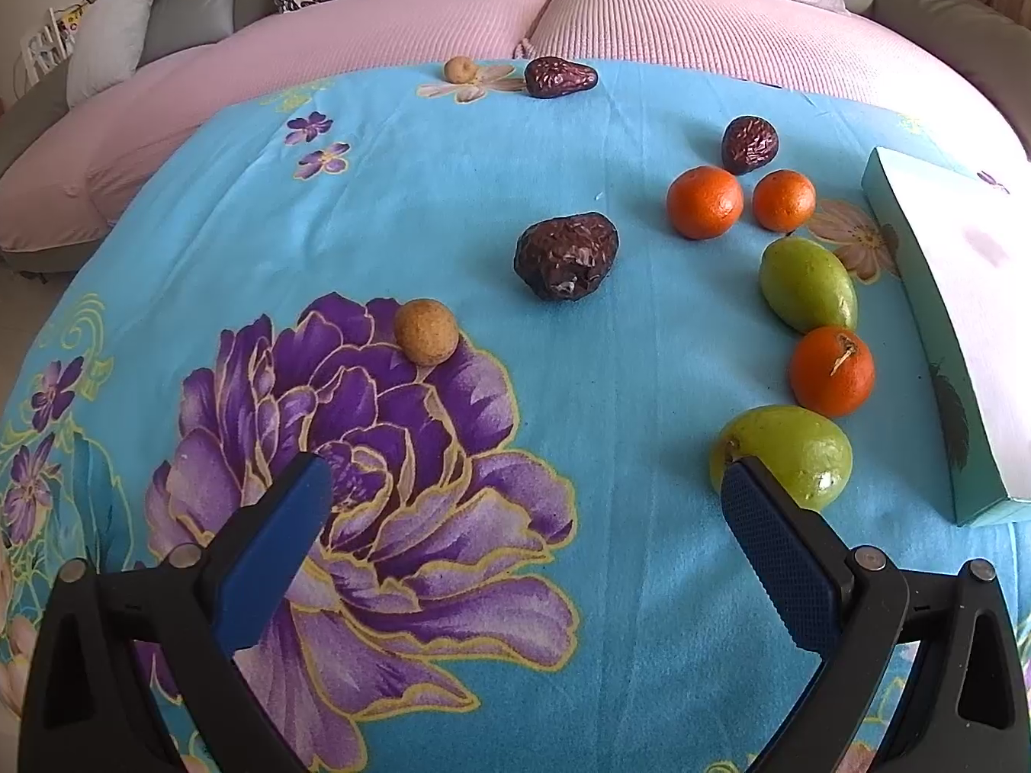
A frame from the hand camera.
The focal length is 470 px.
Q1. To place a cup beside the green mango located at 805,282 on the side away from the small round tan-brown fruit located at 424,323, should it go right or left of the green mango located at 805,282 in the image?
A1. right

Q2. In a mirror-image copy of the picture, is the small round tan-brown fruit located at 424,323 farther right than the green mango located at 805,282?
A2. yes

